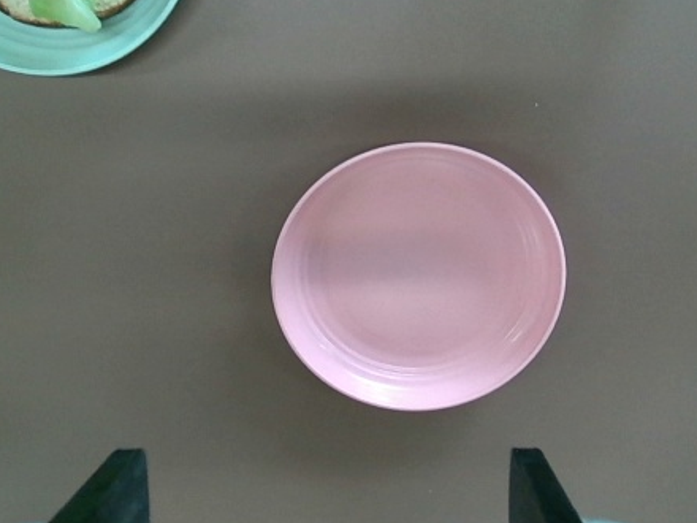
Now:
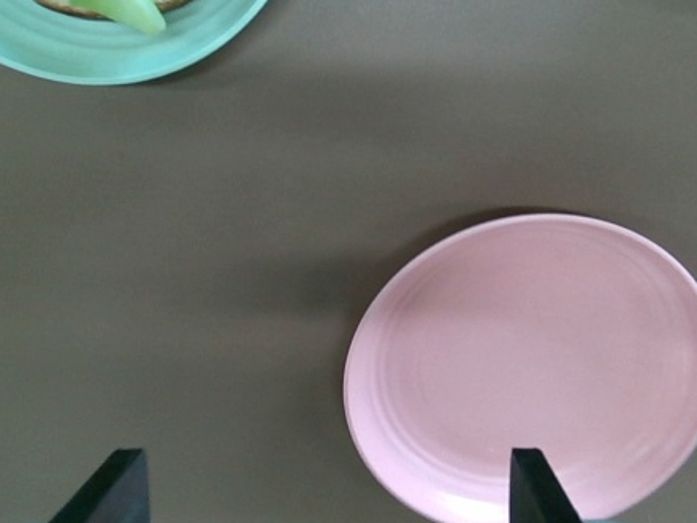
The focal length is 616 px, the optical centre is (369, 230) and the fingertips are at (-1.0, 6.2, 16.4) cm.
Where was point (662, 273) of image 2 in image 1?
[510, 186]
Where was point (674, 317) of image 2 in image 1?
[525, 222]
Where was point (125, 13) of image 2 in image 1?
[72, 19]
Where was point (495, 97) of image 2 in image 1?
[362, 59]
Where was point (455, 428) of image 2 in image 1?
[374, 329]
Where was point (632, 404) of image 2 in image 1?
[508, 297]
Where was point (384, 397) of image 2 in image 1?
[313, 308]
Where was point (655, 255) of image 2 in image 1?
[501, 172]
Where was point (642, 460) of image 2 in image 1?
[520, 340]
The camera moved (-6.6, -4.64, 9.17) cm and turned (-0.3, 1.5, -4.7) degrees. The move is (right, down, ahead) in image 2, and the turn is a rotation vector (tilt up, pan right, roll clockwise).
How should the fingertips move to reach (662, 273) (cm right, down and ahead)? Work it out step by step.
Same point in image 1: (510, 186)
Lens distortion: small
With the camera's turn undone = (510, 186) rotated by (0.3, -1.5, 4.7) degrees = (496, 194)
Disparity in x = 496 - 662 = -166 px
Pixels from centre = 496 - 369 = 127 px
Depth = (focal length * move right - pixels from centre * move ahead) / disparity = (616 * (-6.6) - 127 * 9.17) / (-166) = (-4065.6 - 1164.59) / (-166) = -5230.19 / (-166) = 31.5 cm
Right of the camera = (x - centre x) * depth / focal length = (662 - 369) * 31.5 / 616 = 15.0 cm
Down from the camera = (y - centre y) * depth / focal length = (273 - 230) * 31.5 / 616 = 2.2 cm
Offset = (right, down, depth) - fingertips = (15.0, 2.2, 31.5) - (-1.0, 6.2, 16.4) = (16.0, -4.0, 15.1) cm
If I closed now, would that point be between the fingertips? no
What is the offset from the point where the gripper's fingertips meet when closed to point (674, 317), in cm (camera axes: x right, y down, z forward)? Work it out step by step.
Same point in image 1: (525, 222)
Lens distortion: small
With the camera's turn undone = (525, 222) rotated by (0.3, -1.5, 4.7) degrees = (508, 231)
Disparity in x = 508 - 674 = -166 px
Pixels from centre = 508 - 369 = 139 px
Depth = (focal length * move right - pixels from centre * move ahead) / disparity = (616 * (-6.6) - 139 * 9.17) / (-166) = (-4065.6 - 1274.63) / (-166) = -5340.23 / (-166) = 32.2 cm
Right of the camera ~ 16.1 cm
Down from the camera ~ 4.6 cm
Offset = (right, down, depth) - fingertips = (16.1, 4.6, 32.2) - (-1.0, 6.2, 16.4) = (17.1, -1.6, 15.8) cm
If I closed now, would that point be between the fingertips? no
